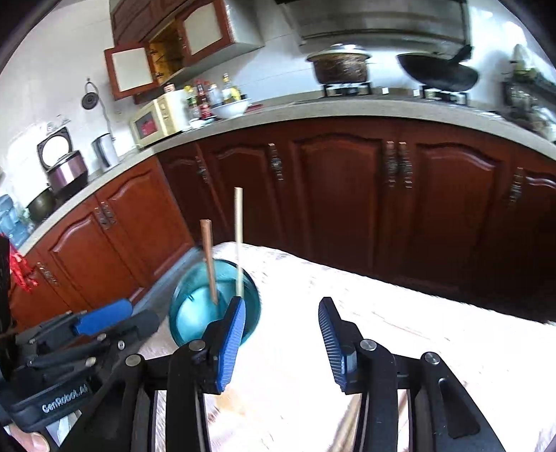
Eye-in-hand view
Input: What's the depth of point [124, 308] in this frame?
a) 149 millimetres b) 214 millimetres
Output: a
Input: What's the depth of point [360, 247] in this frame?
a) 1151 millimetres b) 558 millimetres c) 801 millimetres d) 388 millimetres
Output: c
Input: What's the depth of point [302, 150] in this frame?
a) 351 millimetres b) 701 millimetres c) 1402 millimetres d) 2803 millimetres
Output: b
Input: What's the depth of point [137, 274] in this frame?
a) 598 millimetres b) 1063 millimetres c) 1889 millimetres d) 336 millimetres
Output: b
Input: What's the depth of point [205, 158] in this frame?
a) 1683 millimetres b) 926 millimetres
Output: b
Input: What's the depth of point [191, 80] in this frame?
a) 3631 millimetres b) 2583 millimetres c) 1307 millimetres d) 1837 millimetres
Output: c
